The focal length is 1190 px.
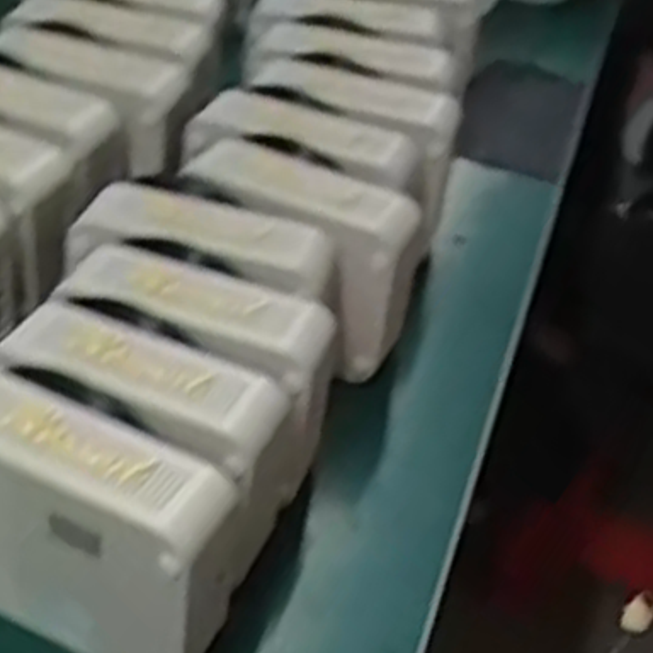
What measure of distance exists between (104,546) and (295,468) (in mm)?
130

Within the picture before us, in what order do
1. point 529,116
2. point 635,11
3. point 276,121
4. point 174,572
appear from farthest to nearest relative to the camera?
point 635,11, point 529,116, point 276,121, point 174,572

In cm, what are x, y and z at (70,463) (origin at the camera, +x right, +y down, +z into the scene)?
(-9.6, 5.1, 44.3)

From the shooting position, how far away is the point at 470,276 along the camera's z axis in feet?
2.450

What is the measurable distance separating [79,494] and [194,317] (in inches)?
4.37

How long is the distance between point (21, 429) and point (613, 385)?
80.5 cm

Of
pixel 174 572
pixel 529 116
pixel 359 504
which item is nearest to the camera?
pixel 174 572

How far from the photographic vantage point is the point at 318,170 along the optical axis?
0.634 m

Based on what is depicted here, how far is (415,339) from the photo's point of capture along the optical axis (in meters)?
0.690

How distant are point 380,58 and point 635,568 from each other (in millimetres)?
791

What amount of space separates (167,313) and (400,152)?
0.634 ft

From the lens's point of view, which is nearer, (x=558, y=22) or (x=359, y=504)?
(x=359, y=504)

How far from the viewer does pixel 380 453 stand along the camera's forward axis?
62.2cm

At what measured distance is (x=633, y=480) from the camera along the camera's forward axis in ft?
4.055

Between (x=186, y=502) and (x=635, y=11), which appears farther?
(x=635, y=11)

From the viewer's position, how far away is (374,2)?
0.803m

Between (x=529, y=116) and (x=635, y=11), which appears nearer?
(x=529, y=116)

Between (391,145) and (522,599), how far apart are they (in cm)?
84.8

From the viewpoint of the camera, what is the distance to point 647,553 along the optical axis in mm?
1308

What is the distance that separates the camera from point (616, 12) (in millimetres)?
1074

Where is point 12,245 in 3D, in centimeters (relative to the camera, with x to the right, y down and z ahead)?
(-15.7, -4.0, 59.2)

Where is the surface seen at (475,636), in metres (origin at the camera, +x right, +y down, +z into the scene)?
(0.176, 0.368, 1.409)

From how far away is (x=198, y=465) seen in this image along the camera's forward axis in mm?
462
